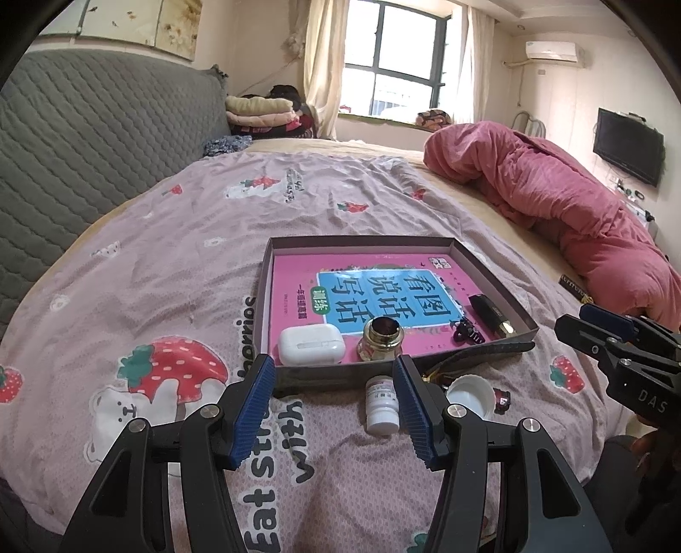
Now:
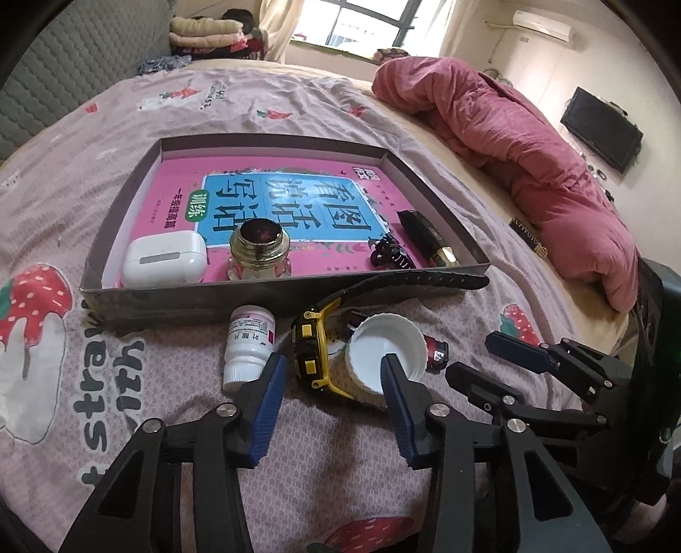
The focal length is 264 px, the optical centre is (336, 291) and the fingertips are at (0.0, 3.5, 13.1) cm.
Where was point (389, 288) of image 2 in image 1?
[468, 358]
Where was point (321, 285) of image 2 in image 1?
[425, 360]
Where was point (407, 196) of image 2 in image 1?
[473, 279]
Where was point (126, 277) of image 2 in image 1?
[288, 358]
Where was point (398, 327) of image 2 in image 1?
[475, 384]
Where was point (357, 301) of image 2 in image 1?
[447, 368]
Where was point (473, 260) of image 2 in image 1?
[526, 327]
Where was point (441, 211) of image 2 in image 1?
[500, 289]
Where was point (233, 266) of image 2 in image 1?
[364, 349]
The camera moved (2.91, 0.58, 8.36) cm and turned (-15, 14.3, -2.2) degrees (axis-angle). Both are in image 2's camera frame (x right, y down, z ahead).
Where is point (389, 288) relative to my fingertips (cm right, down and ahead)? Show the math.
Match in image 1: (468, 358)
Lens distortion: too large to triangulate
Depth by eye ≈ 17.5 cm
Right of the camera = (x - centre x) × depth / focal length = (389 - 336) × 17.5 / 264 = 3.5 cm
Down from the camera = (y - centre y) × depth / focal length = (288 - 291) × 17.5 / 264 = -0.2 cm
From the fingertips = (right, down, depth) - fingertips = (3.5, -0.2, 17.5) - (0.0, 3.5, 13.1) = (3.5, -3.7, 4.4) cm
Between the fingers? no
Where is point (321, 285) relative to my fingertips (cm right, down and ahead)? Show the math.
Match in image 1: (425, 360)
Lens distortion: too large to triangulate
Depth by eye ≈ 14.6 cm
Right of the camera = (x - centre x) × depth / focal length = (321 - 336) × 14.6 / 264 = -0.8 cm
Down from the camera = (y - centre y) × depth / focal length = (285 - 291) × 14.6 / 264 = -0.3 cm
From the fingertips = (right, down, depth) - fingertips = (-0.8, -0.3, 14.6) - (0.0, 3.5, 13.1) = (-0.8, -3.8, 1.5) cm
Between the fingers? no
